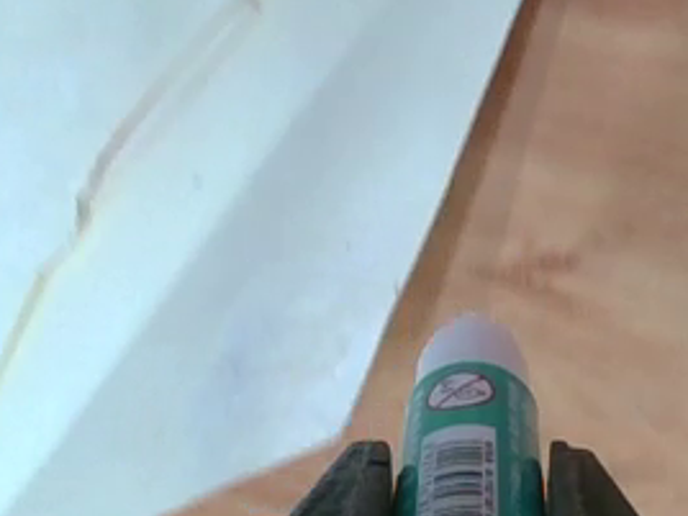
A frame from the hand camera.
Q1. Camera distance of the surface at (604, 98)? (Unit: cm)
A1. 22.4 cm

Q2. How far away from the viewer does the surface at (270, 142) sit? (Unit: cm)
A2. 24.7 cm

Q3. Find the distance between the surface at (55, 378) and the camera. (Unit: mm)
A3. 282 mm

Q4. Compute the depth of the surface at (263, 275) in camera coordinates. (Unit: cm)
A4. 25.6 cm

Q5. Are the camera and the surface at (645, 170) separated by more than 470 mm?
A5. no

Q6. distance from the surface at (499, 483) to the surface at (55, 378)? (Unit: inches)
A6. 7.0 in

